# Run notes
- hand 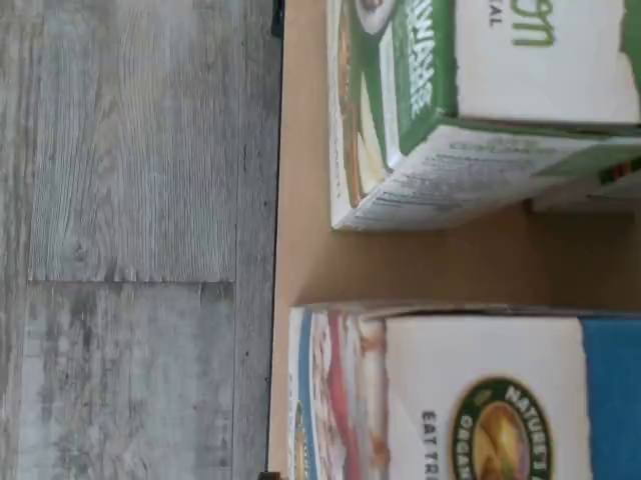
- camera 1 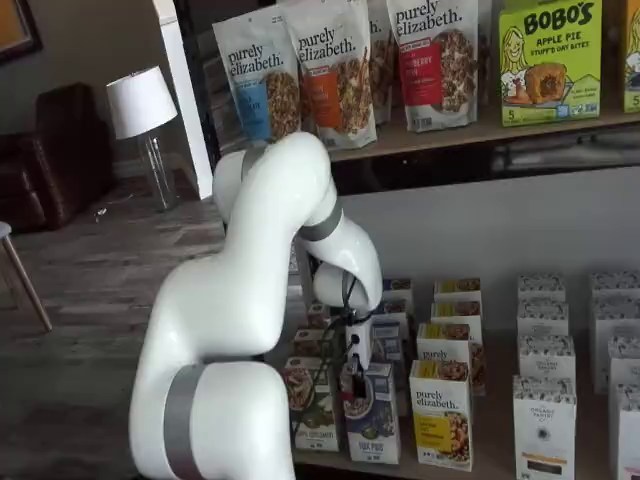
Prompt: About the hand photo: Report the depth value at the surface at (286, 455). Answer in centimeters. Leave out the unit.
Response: 30.8

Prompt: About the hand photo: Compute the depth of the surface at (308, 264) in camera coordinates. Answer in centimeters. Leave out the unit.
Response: 32.5

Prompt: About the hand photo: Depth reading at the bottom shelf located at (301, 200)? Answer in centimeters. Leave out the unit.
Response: 32.9

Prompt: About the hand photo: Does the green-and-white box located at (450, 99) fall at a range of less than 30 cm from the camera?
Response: yes

